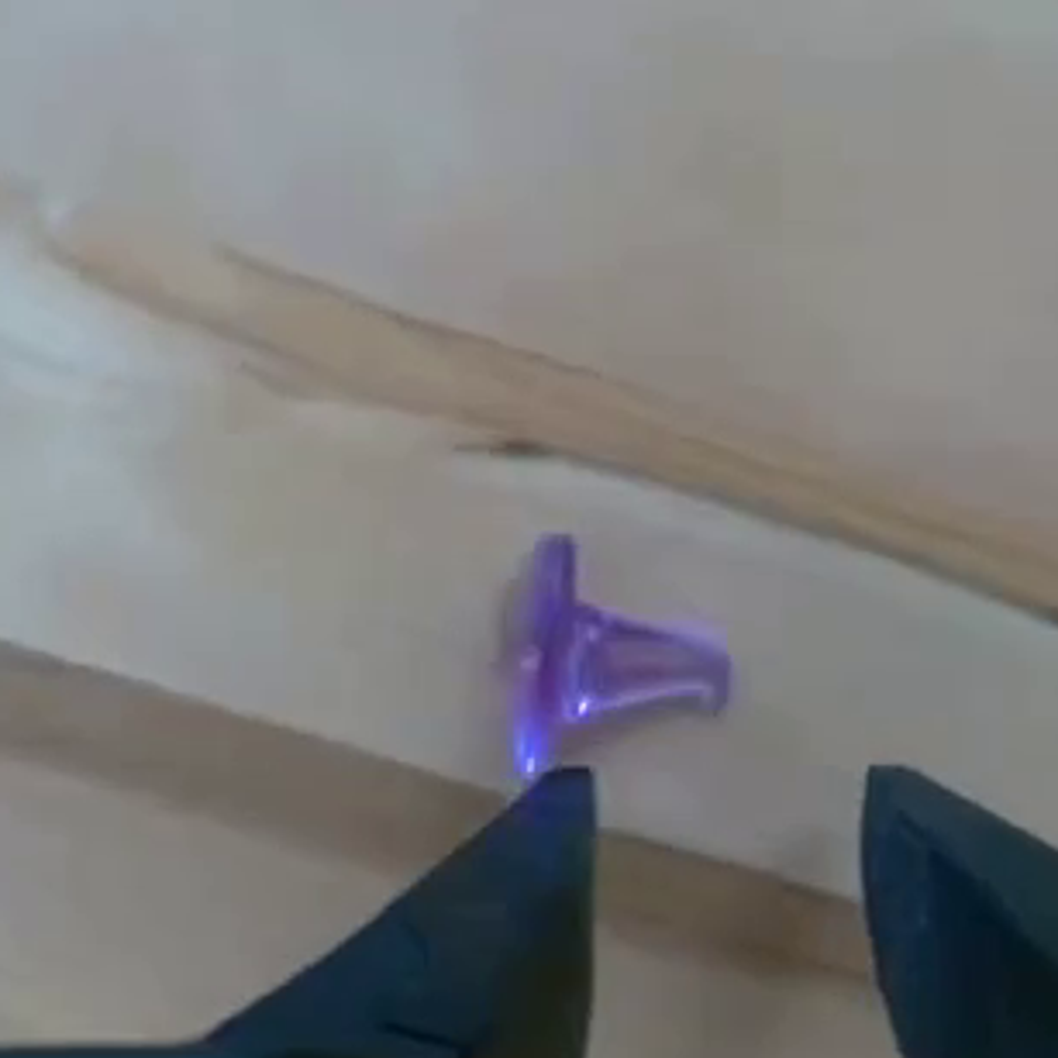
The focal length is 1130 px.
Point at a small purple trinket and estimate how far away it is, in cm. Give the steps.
Position in the image: (604, 666)
Edge pixels: (558, 536), (623, 714)
Size in the image = sqrt((623 - 558)**2 + (714 - 536)**2) = 189 px
Physical size ~ 2.0 cm
Depth = focal length * physical size / size in the image = 1130 * 2.0 / 189 = 12.0 cm
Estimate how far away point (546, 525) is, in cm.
11.0
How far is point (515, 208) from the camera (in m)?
0.101
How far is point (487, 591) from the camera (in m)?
0.112
